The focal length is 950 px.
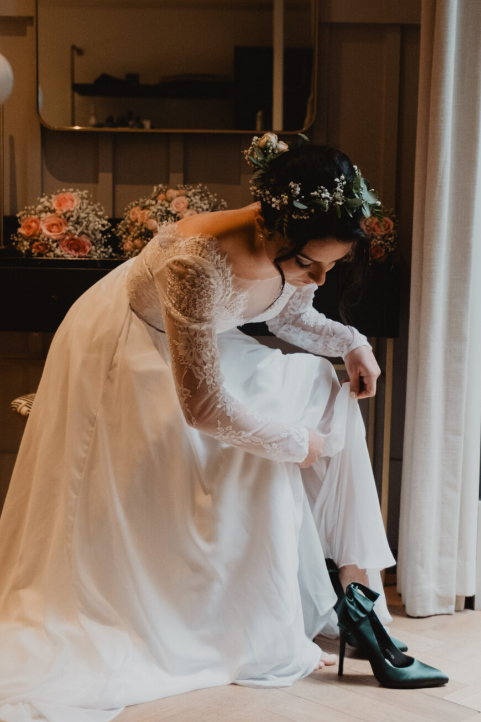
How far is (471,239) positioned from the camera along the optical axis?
2.56 metres

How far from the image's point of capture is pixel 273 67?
123 inches

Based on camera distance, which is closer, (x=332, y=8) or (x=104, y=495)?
(x=104, y=495)

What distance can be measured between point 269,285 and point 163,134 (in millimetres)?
1217

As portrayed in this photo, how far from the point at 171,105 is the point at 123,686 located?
193 centimetres

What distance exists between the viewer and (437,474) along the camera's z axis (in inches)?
102

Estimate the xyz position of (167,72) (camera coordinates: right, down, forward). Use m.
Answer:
(-0.24, -0.94, 3.15)

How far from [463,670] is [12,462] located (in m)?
1.77

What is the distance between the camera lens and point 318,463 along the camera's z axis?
2.33 meters

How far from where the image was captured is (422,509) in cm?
259

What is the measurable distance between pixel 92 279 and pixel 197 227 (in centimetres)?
74

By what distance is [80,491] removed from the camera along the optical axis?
6.96 ft

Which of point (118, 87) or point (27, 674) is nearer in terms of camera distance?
point (27, 674)

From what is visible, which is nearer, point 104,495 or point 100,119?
point 104,495

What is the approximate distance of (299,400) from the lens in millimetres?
2313

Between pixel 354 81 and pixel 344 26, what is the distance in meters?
0.18

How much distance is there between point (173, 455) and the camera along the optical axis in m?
2.13

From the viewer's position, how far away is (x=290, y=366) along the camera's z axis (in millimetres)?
2380

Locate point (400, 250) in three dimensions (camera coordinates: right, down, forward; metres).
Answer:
(0.52, -0.36, 3.11)

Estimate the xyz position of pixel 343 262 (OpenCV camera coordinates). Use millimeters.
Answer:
(264, -252, 2444)

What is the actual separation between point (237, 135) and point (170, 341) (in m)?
1.39
